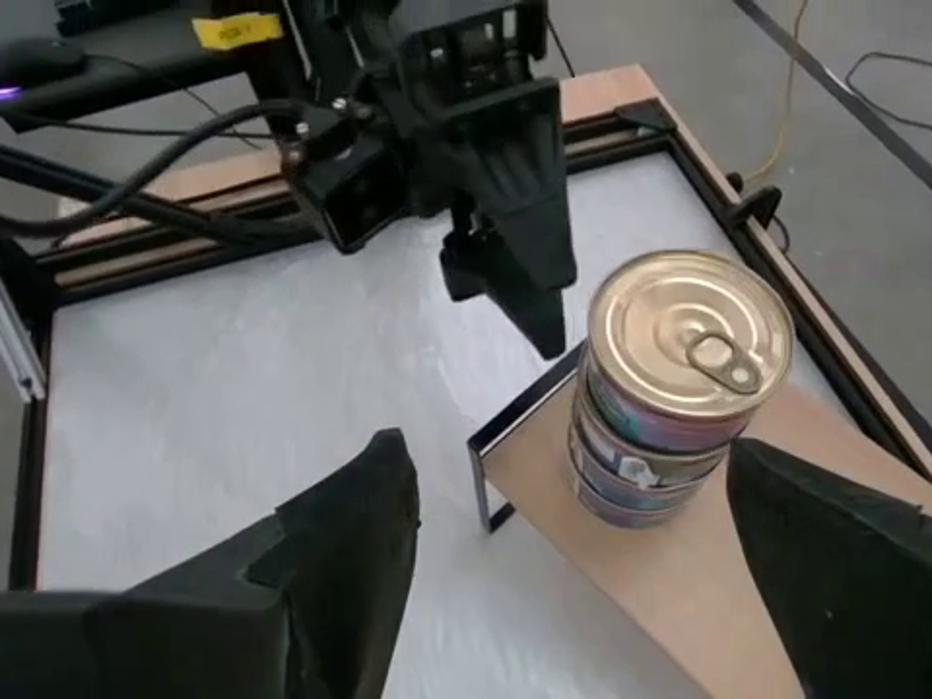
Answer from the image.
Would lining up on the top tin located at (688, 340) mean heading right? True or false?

true

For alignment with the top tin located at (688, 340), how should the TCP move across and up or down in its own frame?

2.1 in to the right and 1.1 in down

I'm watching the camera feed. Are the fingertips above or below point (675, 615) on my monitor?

above

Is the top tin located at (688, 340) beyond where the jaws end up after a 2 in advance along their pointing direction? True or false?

true

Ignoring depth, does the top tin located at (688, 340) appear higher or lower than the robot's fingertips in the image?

higher

